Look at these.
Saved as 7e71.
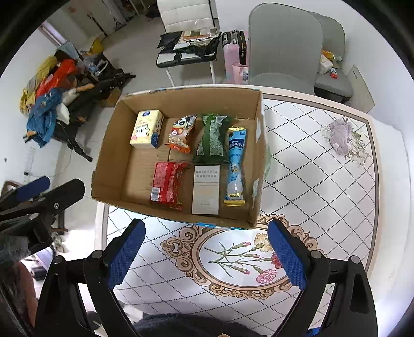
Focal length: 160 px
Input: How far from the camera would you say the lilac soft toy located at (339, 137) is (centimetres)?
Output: 28.8
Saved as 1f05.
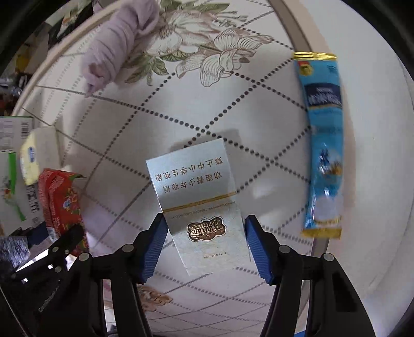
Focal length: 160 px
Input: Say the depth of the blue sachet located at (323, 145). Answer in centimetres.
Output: 10.2
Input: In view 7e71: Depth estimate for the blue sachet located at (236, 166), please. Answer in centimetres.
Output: 32.4
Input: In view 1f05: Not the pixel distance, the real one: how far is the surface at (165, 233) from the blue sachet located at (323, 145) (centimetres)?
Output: 14.3
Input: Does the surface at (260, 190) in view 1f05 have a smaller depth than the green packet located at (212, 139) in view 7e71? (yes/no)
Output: Yes
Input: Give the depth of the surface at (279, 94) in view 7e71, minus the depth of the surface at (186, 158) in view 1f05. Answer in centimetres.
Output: 26.9
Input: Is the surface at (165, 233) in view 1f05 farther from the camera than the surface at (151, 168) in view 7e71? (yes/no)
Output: No
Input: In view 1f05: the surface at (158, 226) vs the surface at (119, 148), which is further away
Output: surface at (119, 148)
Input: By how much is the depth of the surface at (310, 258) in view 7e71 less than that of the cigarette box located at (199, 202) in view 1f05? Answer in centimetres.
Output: 4.7
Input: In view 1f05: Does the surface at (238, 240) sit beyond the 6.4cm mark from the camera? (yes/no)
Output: Yes
